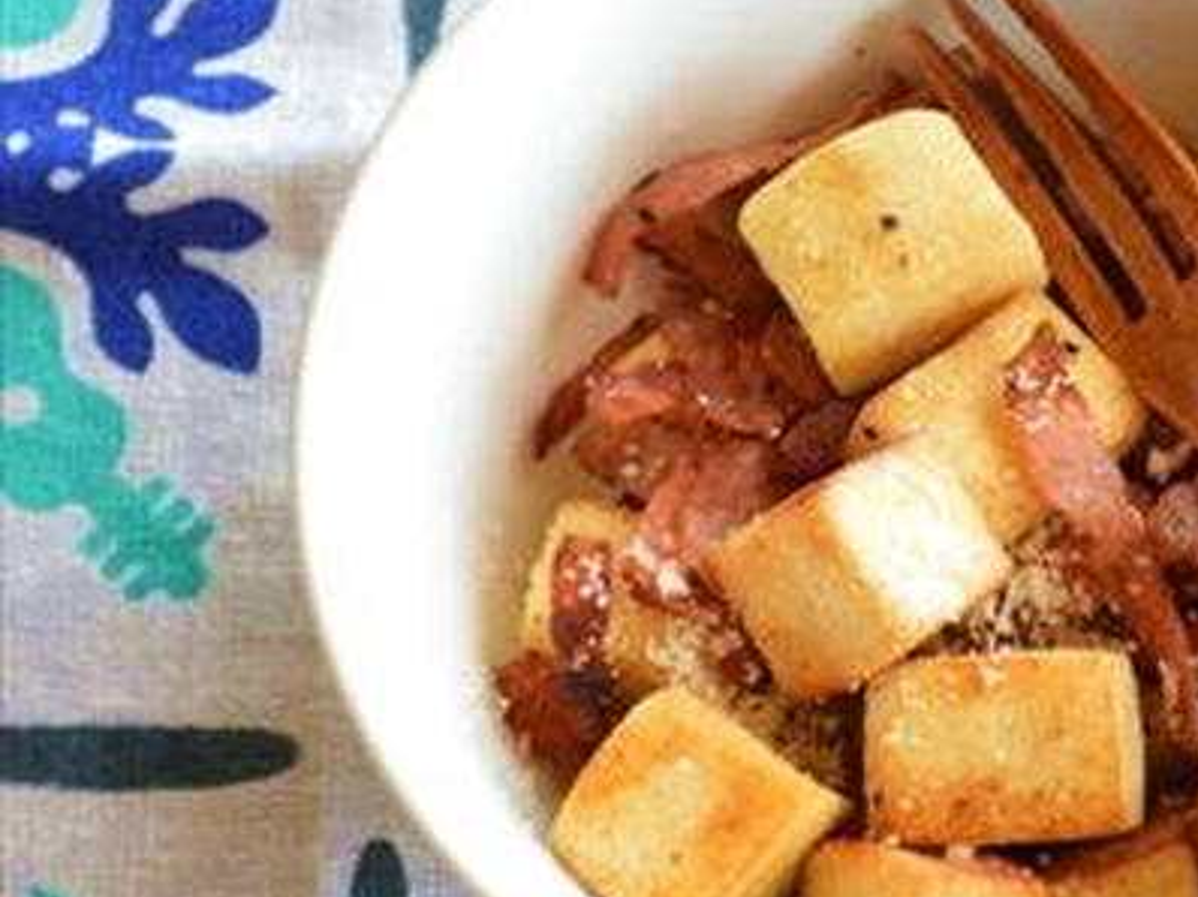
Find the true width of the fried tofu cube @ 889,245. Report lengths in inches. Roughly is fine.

1 inch

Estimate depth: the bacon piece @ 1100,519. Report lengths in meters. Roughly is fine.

0.49 meters

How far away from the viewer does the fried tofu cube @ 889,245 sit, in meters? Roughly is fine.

0.50 meters

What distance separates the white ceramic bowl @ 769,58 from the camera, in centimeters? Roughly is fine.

52 centimeters

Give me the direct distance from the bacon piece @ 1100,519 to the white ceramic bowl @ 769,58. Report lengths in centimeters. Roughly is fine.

6 centimeters

